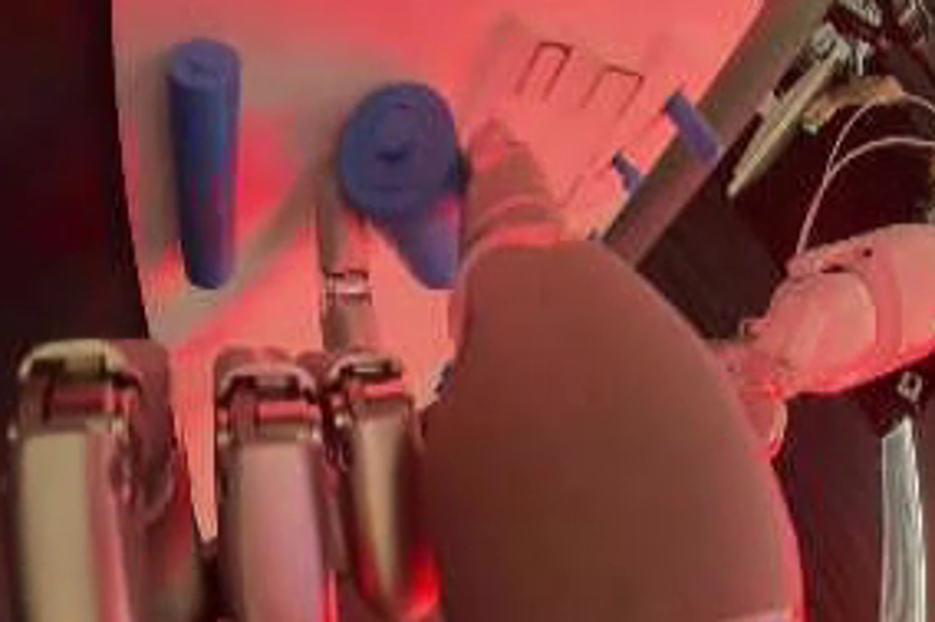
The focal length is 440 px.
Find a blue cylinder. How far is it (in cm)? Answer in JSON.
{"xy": [202, 159], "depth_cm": 7.8}
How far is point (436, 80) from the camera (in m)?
0.13
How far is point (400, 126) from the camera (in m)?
0.12
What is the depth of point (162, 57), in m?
0.07
